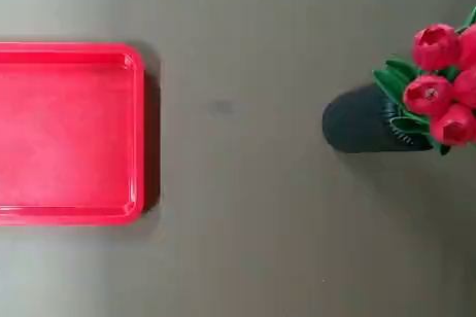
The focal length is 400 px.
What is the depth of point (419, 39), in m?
0.316
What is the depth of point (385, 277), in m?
0.651
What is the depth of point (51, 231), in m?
0.620
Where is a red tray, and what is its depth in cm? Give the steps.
Location: (27, 129)
Edge pixels: (27, 43), (27, 223)
Apparent size = 223 − 43 = 180 px
Actual size ≈ 26.1 cm
Distance = focal length × actual size ÷ apparent size = 400 × 26.1 ÷ 180 = 58.0 cm
